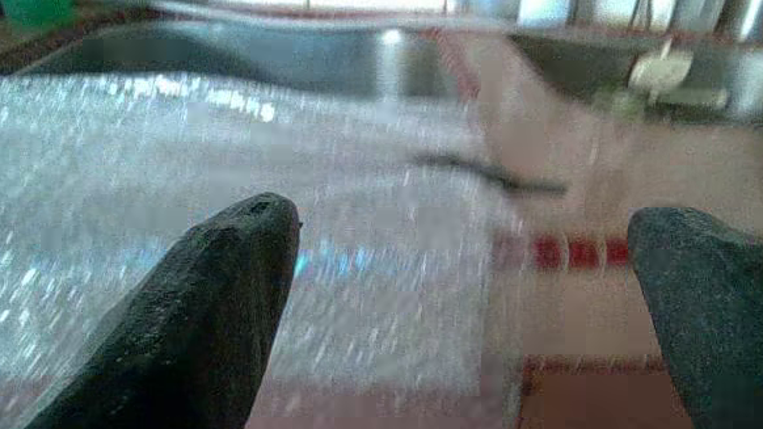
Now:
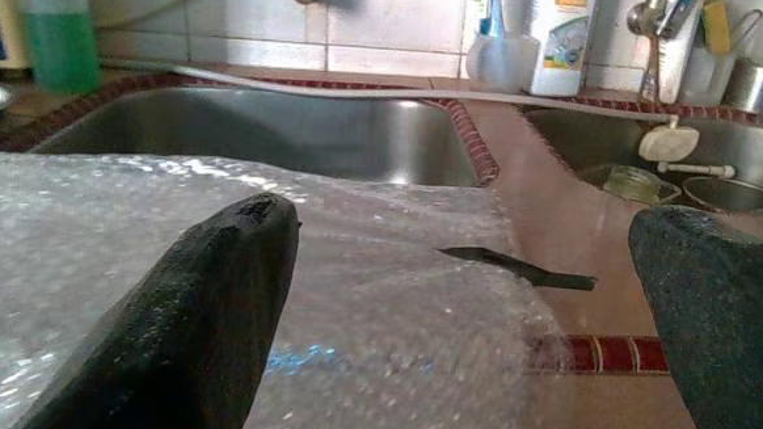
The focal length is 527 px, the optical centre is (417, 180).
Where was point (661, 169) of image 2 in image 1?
[652, 98]
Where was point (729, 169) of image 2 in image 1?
[722, 93]
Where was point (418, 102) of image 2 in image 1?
[404, 35]
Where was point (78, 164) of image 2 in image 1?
[42, 86]
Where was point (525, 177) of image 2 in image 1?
[505, 98]
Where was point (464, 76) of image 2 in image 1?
[450, 3]
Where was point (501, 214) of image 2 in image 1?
[475, 127]
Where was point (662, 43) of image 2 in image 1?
out of view
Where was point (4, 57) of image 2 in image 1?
out of view
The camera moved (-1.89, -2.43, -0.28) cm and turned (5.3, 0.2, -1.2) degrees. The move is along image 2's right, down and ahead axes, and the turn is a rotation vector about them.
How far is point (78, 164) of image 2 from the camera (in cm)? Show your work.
Same point in image 1: (42, 86)
Lens distortion: small
With the camera's turn undone = (42, 86) rotated by (-5.3, -0.2, 1.2) degrees = (46, 128)
Parallax in y = 128 - 164 = -36 px
Pixels from centre = 128 - 180 = -52 px
Depth = (focal length * move down - pixels from centre * move ahead) / parallax = (527 * (-2.43) - (-52) * (-0.28)) / (-36) = (-1280.61 - 14.56) / (-36) = -1295.17 / (-36) = 36.0 cm
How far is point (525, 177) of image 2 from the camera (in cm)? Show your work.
Same point in image 1: (505, 98)
Lens distortion: small
With the camera's turn undone = (505, 98) rotated by (-5.3, -0.2, 1.2) degrees = (503, 149)
Parallax in y = 149 - 177 = -28 px
Pixels from centre = 149 - 180 = -31 px
Depth = (focal length * move down - pixels from centre * move ahead) / parallax = (527 * (-2.43) - (-31) * (-0.28)) / (-28) = (-1280.61 - 8.68) / (-28) = -1289.29 / (-28) = 46.0 cm
